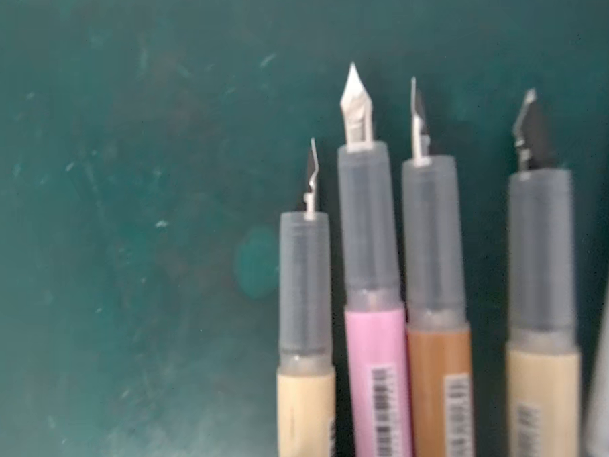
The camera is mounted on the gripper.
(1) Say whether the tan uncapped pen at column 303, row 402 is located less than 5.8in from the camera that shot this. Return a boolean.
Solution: true
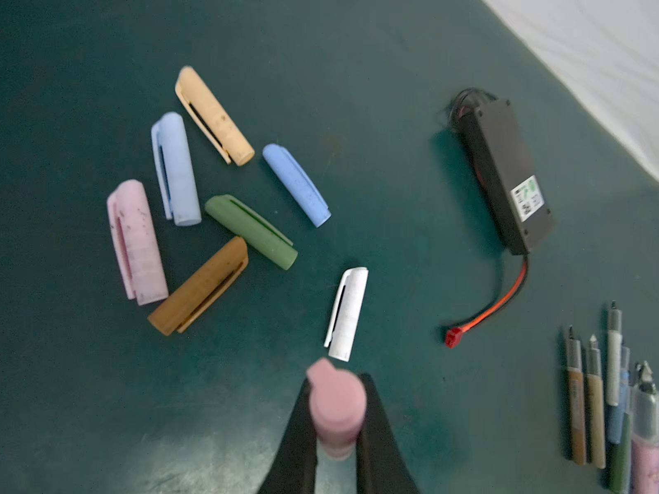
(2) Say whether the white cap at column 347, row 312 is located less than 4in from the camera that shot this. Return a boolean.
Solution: false
